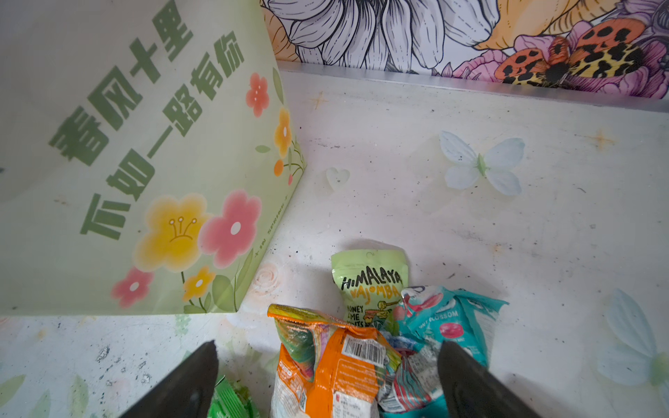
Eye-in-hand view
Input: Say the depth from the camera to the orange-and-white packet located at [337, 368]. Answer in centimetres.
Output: That's 18.0 cm.
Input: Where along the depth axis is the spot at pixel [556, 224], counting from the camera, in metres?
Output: It's about 0.269 m away.
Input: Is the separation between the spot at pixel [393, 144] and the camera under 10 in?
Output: no
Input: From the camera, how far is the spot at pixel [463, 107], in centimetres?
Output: It's roughly 33.6 cm from the lens.
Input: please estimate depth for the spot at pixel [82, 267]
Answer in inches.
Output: Roughly 4.6 in.
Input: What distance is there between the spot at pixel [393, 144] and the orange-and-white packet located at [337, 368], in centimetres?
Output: 27.2 cm
